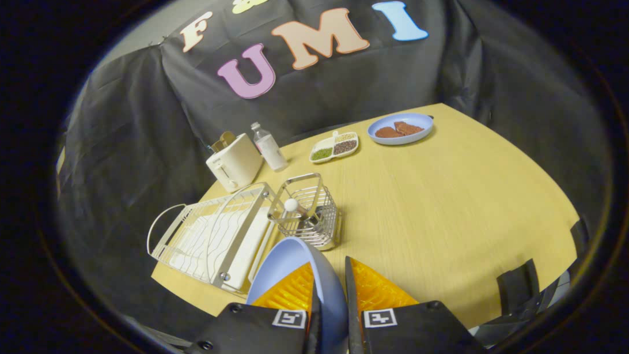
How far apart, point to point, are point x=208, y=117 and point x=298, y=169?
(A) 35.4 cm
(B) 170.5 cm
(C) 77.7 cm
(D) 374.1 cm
(C) 77.7 cm
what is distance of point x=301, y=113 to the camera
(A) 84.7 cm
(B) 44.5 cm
(A) 84.7 cm
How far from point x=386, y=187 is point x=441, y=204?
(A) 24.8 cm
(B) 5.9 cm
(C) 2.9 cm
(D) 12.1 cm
(D) 12.1 cm
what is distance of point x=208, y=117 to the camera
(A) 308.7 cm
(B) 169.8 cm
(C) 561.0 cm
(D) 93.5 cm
(D) 93.5 cm
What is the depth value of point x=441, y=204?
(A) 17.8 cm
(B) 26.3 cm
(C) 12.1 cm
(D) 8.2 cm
(B) 26.3 cm
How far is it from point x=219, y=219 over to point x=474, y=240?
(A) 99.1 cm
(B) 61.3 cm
(B) 61.3 cm
